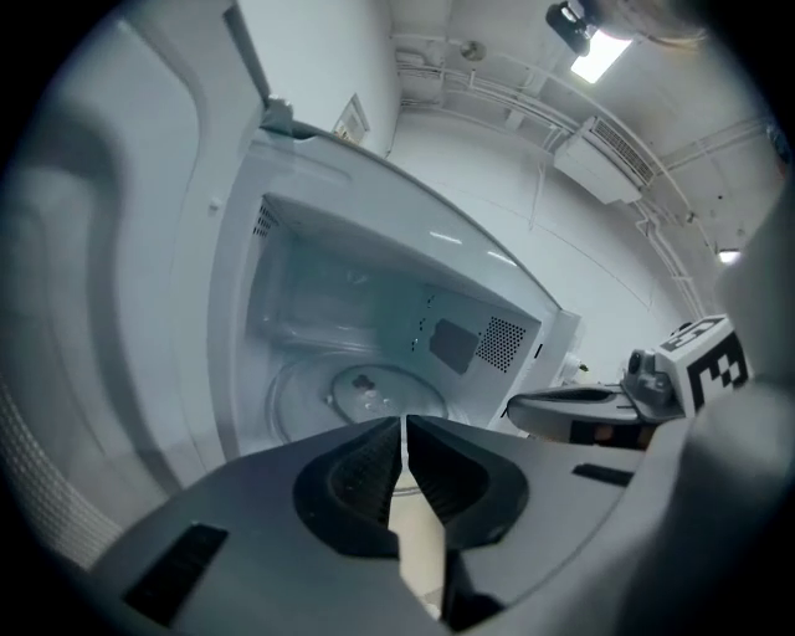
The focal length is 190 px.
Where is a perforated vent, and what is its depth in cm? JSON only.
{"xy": [499, 334], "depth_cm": 24.9}
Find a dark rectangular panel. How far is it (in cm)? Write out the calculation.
Position in the image: (454, 345)
Endpoints: (443, 362), (461, 328)
Size in pixels = sqrt((461 - 443)**2 + (362 - 328)**2) = 38 px
Real size ~ 6.9 cm
Distance from the camera = focal length * real size / size in pixels = 190 * 6.9 / 38 = 34.5 cm
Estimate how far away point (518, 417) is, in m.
0.131
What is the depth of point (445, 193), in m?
1.668
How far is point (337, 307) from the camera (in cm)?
35.5
